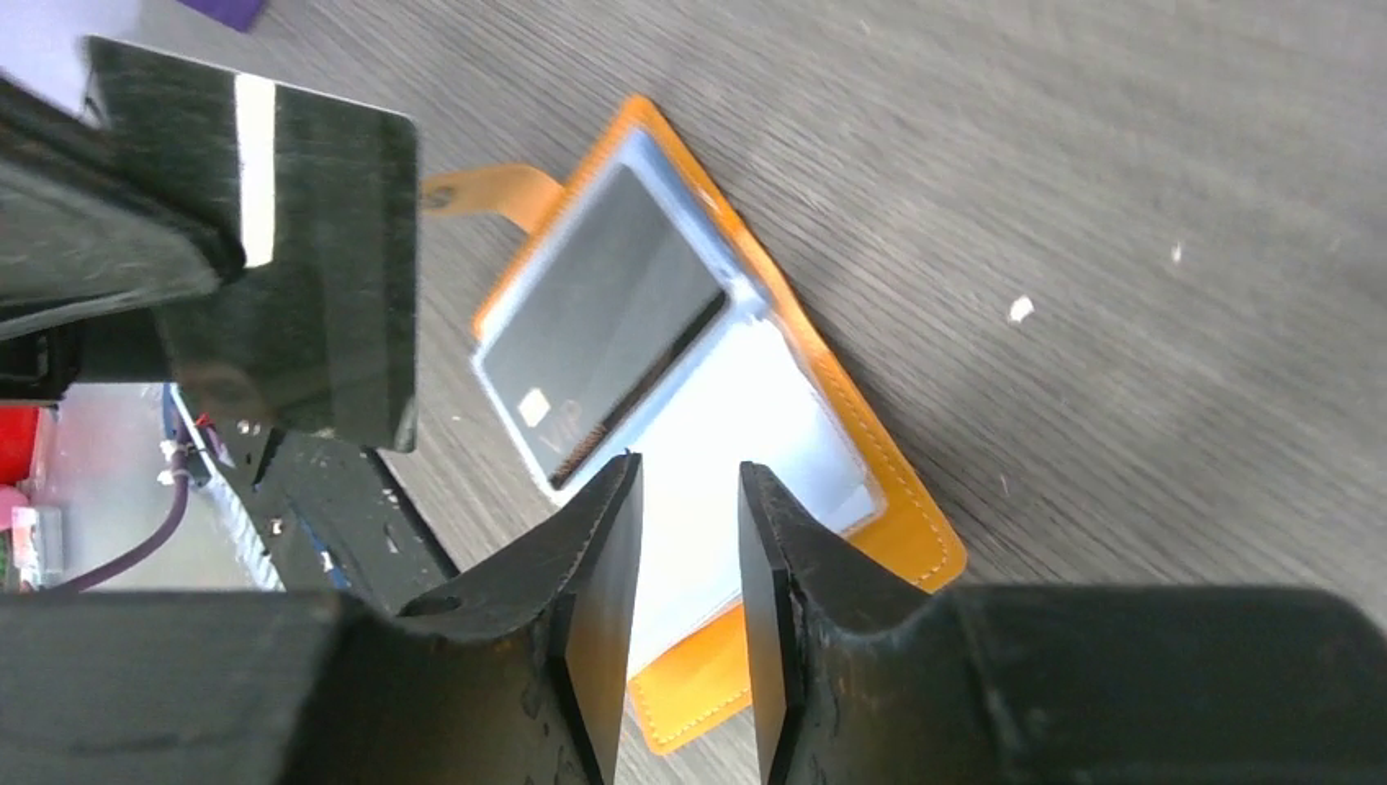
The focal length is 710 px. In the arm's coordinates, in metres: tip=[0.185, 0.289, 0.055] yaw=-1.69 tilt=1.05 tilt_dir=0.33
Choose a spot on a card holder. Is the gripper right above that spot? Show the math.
Card holder: pixel (758, 401)
Where the gripper would land: (787, 462)
Offset right in the image ≈ 0.001 m
Offset up in the image ≈ 0.016 m
Image right, in the arm's axes = (cos(yaw), sin(yaw)) = (cos(-1.69), sin(-1.69)) = (-0.119, -0.993)
Image up, in the arm's axes = (-sin(yaw), cos(yaw)) = (0.993, -0.119)
Move = offset right * image right + offset up * image up = 0.001 * (-0.119, -0.993) + 0.016 * (0.993, -0.119) = (0.016, -0.003) m
Goal = tip + move = (0.185, 0.289) + (0.016, -0.003) = (0.201, 0.286) m
Distance to move = sqrt(0.016^2 + (-0.003)^2) = 0.016 m
Lined up (within 0.02 m)? 0.016 < 0.02, so yes
